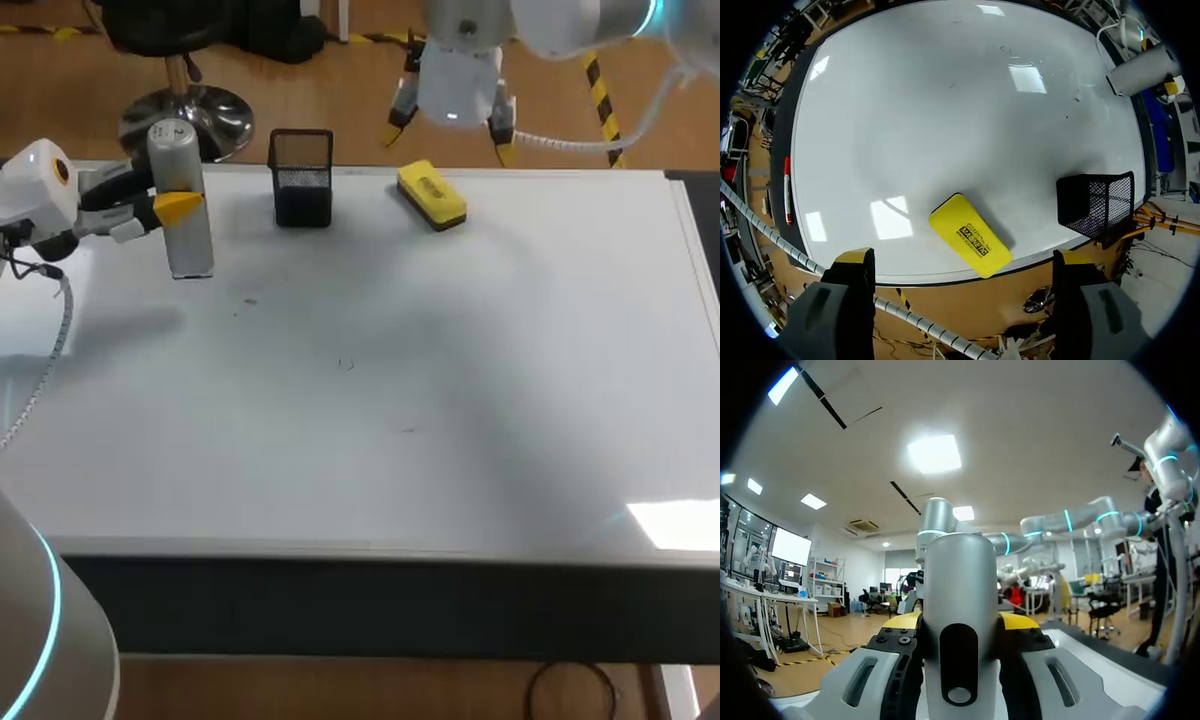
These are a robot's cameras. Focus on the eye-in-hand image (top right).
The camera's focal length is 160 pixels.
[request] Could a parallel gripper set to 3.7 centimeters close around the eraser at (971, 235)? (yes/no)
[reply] no
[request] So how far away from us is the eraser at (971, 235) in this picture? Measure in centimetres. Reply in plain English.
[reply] The eraser at (971, 235) sits 17.1 centimeters from the camera.
